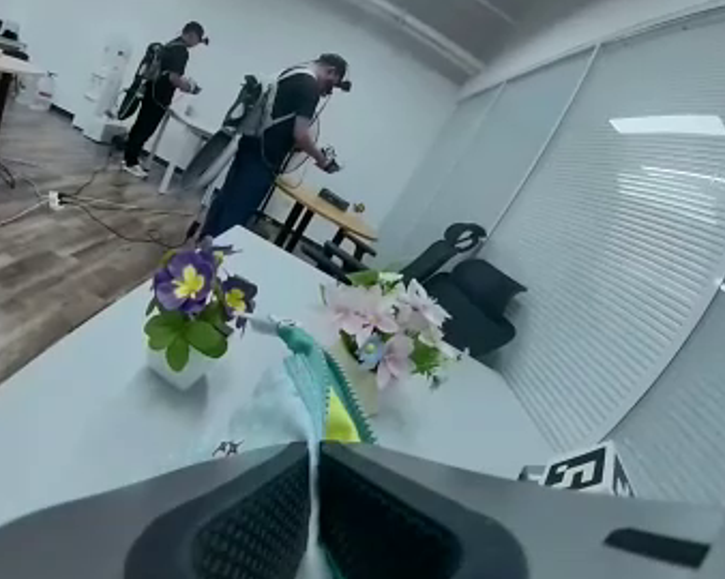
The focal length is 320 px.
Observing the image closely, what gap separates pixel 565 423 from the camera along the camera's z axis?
806mm

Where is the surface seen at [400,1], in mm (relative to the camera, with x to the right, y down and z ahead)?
(490, -2939, 2697)

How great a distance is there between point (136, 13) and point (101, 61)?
705 millimetres

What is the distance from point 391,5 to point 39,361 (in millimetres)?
3847

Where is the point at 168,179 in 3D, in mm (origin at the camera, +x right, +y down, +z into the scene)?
(-1849, -1087, 2687)

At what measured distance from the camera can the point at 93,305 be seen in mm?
1173

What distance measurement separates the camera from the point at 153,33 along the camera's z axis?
264.6 cm

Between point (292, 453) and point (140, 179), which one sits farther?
point (140, 179)

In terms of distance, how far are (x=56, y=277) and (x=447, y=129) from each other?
3.501 meters

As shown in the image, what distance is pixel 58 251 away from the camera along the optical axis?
1252mm

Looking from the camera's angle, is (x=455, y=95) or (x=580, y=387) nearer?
(x=580, y=387)

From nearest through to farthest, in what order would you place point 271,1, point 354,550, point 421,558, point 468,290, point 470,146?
point 421,558
point 354,550
point 468,290
point 470,146
point 271,1

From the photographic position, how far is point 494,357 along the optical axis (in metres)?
1.186

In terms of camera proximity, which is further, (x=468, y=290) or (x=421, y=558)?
(x=468, y=290)

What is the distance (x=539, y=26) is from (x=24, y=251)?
3865 mm

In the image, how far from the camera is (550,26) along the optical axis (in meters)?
1.938

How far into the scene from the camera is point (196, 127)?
2633mm

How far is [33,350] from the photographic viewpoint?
81.1cm

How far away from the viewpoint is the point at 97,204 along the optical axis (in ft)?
5.989

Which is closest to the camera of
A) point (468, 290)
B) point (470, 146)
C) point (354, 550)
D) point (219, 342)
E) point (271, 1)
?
point (354, 550)

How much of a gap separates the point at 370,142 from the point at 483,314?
108.65 inches

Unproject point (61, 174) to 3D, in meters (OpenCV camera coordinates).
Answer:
(-2.333, -0.926, 1.811)

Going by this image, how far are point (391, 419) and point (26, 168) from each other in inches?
116.70
